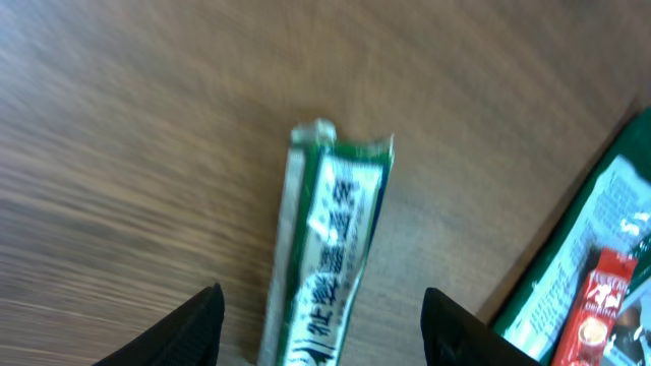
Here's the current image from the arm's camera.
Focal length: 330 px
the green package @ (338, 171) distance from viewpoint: 10.1 cm
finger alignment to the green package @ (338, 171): 0.5 cm to the right; 3.2 cm up
